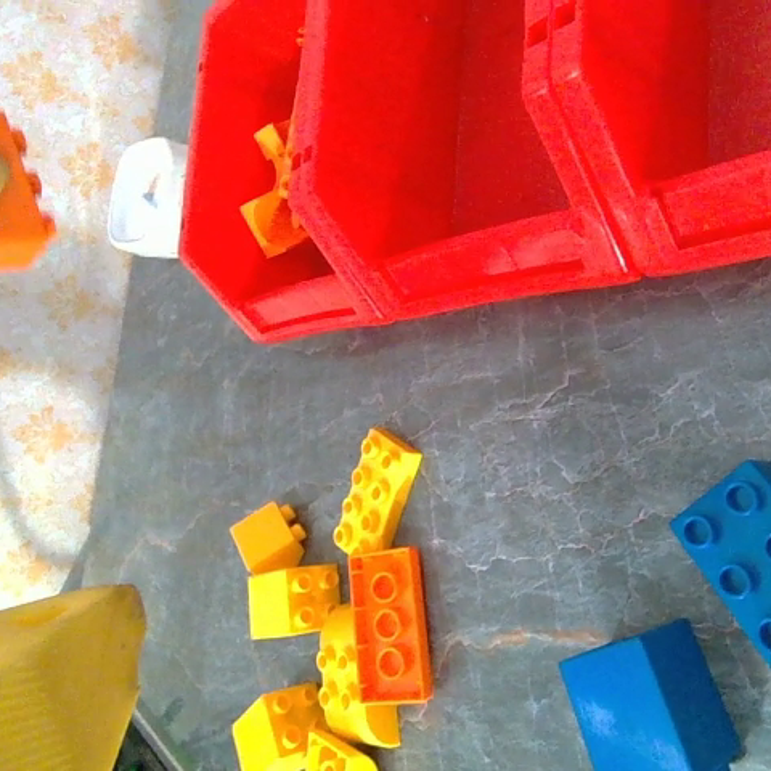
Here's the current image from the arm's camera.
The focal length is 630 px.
Because of the blue lego at pixel (651,713), which side of the frame is the risky lane, left or right?
A) left
B) right
B

If the robot turned its wrist camera as little as possible so that the studded blue brick at pixel (758,542) ended up dead centre, would it turn left or right?
A) left
B) right
B

Would shifting the gripper to the left, as the camera sees it, shrink its sideways misalignment with the studded blue brick at pixel (758,542)?
A) yes
B) no
B

